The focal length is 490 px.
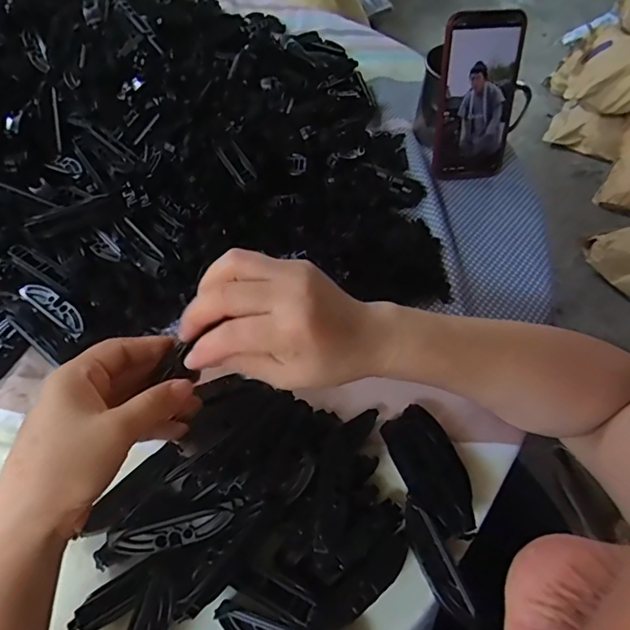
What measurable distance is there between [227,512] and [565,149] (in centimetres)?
224.1

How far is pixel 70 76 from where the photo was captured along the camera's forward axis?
0.456m

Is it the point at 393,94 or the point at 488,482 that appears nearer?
the point at 488,482

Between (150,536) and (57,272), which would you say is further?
(57,272)

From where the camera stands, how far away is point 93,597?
28.9cm

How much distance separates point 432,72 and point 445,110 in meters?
0.047

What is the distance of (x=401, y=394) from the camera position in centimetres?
38.0

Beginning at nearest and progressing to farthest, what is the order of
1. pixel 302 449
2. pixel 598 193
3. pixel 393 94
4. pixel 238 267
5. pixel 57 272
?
pixel 238 267, pixel 302 449, pixel 57 272, pixel 393 94, pixel 598 193

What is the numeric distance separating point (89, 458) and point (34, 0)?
511 mm

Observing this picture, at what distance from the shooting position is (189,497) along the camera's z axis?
0.315m

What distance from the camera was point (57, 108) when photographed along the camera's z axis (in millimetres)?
469

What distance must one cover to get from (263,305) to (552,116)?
92.74 inches

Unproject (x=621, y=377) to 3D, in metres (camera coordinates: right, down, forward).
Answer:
(0.208, 0.042, 0.341)

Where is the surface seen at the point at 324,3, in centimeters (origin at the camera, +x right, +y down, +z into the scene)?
(4.0, -129.0, 200.9)

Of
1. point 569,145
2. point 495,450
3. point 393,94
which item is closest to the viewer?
point 495,450

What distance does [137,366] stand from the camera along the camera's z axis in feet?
0.967

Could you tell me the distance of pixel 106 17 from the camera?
1.596ft

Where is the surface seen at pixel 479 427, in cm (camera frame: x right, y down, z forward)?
(12.1, 8.3, 37.1)

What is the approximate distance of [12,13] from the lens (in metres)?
0.489

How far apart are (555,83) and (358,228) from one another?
219.1 cm

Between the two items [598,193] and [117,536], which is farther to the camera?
[598,193]

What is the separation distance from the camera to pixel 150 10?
19.61 inches

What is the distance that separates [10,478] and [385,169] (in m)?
0.434
